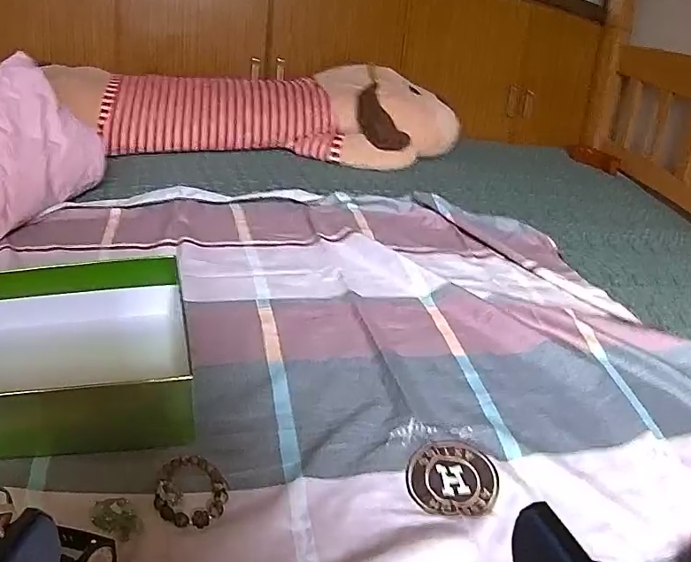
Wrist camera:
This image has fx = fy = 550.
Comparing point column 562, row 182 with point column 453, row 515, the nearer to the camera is point column 453, row 515.
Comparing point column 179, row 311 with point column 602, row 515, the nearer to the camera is point column 602, row 515.
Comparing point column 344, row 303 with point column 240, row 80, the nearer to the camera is point column 344, row 303.
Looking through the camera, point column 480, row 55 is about 148 cm away.
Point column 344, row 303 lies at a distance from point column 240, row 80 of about 78 cm.
